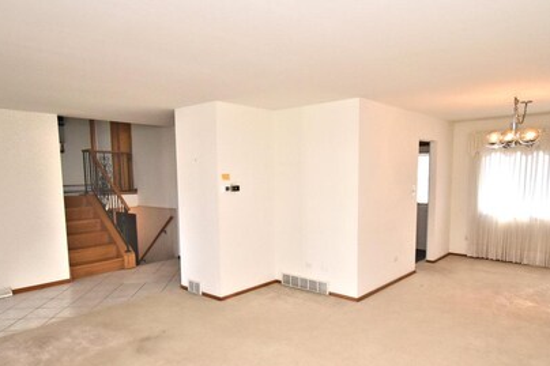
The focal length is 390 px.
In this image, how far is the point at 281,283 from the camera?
213 inches

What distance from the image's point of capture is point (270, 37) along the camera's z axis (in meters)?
2.52

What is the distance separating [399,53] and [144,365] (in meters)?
3.17

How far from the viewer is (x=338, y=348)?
337 centimetres

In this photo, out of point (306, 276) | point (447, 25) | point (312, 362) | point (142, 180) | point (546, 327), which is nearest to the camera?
point (447, 25)

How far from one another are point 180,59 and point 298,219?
2.85 meters

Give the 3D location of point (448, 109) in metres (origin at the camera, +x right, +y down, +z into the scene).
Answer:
(2.44, -1.01, 5.52)

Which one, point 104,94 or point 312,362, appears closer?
point 312,362

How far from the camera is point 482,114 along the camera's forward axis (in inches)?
239

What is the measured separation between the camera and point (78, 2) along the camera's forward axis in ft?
6.59

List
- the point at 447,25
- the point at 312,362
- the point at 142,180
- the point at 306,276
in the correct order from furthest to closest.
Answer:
the point at 142,180 → the point at 306,276 → the point at 312,362 → the point at 447,25

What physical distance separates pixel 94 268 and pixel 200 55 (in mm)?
4684

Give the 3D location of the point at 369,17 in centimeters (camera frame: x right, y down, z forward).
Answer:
(52, -91, 221)

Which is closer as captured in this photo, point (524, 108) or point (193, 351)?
point (193, 351)

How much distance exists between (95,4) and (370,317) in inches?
145

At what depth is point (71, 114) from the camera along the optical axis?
18.4ft

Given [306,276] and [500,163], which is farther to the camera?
[500,163]

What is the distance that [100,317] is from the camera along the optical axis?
4207 millimetres

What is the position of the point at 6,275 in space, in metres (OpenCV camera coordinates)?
(-3.58, 1.25, 5.07)

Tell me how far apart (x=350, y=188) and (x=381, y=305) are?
1437 millimetres

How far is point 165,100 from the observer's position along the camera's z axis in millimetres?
4533

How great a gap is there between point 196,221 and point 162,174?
12.0ft

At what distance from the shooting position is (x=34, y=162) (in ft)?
17.6
